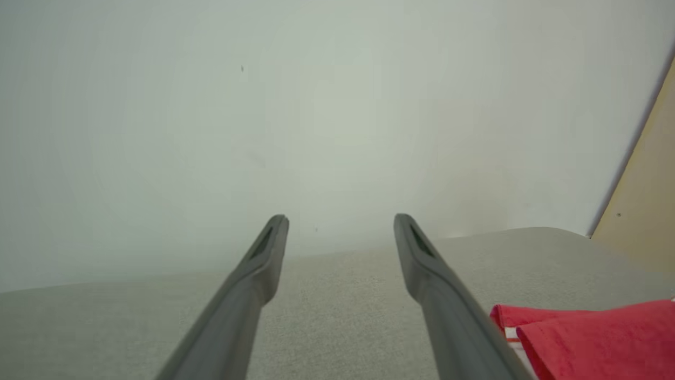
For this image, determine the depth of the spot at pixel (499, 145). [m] 0.708 m.
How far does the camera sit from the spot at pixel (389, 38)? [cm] 54.0 cm.
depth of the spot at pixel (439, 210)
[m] 0.767 m.
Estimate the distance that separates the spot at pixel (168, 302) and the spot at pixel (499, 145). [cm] 78.3 cm.
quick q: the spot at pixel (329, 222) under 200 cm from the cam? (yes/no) Yes.
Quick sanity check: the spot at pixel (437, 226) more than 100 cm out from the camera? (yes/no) No.
